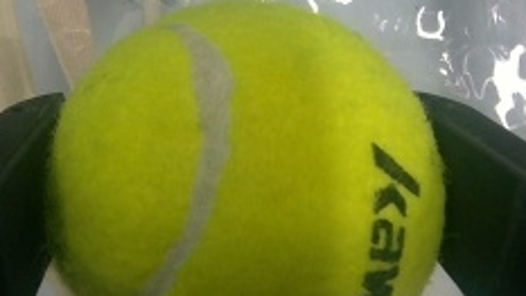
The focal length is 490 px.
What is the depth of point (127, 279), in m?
0.071
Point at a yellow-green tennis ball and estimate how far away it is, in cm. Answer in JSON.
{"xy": [247, 220], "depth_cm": 6.5}
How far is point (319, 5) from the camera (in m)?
0.311
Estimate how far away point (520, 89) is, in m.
0.289
